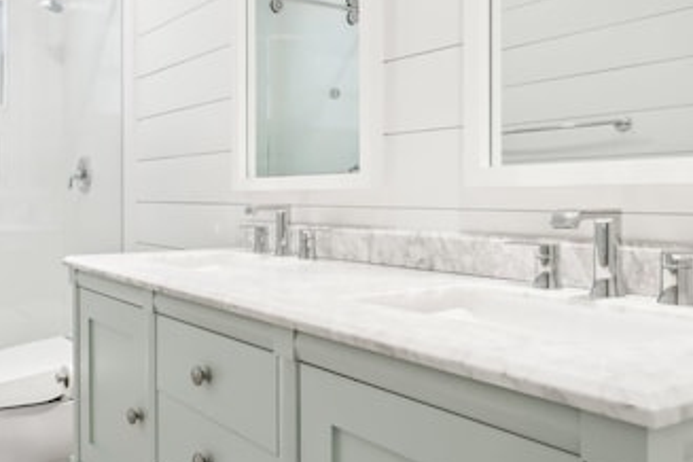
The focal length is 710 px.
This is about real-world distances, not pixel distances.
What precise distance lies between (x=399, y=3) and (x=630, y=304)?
803mm

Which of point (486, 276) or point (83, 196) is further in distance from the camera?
point (83, 196)

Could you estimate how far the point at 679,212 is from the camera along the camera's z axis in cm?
115

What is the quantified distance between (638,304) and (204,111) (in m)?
1.48

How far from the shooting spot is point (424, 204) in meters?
1.53

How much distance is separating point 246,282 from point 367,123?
20.5 inches

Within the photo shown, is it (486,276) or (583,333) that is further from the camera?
(486,276)

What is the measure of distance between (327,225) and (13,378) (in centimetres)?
100

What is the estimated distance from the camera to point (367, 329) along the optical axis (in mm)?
850

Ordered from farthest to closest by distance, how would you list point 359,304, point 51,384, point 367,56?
point 51,384 > point 367,56 > point 359,304

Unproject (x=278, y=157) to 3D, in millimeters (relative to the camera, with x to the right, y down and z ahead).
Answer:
(-190, -200, 1933)

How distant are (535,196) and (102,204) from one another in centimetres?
184

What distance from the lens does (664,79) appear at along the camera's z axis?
120 cm

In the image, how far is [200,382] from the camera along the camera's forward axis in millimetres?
1174

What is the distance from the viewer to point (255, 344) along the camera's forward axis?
105cm

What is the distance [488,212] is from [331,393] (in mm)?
631

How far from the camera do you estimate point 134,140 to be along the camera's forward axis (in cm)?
258

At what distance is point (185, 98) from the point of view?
229 cm

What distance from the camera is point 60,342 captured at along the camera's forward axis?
2.41m

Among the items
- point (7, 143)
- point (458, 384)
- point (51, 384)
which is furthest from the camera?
point (7, 143)

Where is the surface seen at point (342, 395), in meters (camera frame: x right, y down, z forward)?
(-0.01, 0.20, 0.90)

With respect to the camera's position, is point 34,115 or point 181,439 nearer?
point 181,439

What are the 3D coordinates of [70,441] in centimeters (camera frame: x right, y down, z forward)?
(-81, 62, 200)
